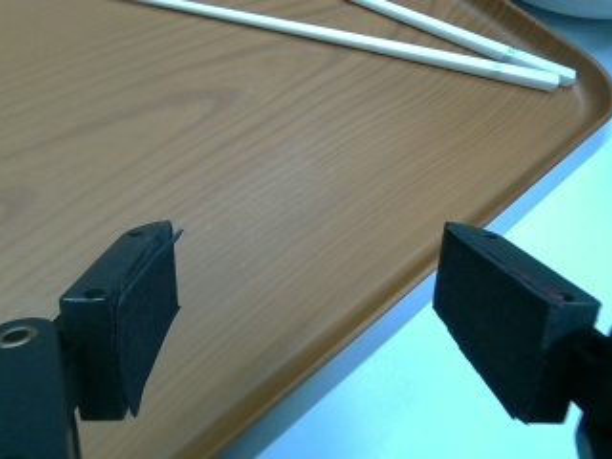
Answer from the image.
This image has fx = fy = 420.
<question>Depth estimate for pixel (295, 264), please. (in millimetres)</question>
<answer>around 162 millimetres</answer>
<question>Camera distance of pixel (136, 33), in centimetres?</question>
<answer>around 20.6 centimetres</answer>
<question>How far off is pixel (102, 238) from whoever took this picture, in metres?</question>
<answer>around 0.153 metres</answer>
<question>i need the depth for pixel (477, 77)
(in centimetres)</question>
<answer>around 22.9 centimetres</answer>
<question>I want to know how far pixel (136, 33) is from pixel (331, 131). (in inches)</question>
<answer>around 4.5 inches</answer>
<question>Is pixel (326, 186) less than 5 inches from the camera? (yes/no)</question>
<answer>no</answer>
